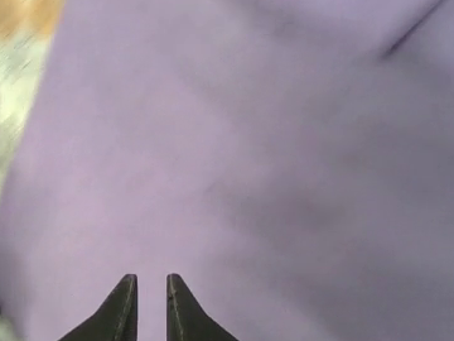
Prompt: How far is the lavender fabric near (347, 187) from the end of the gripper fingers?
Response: 3.4 inches.

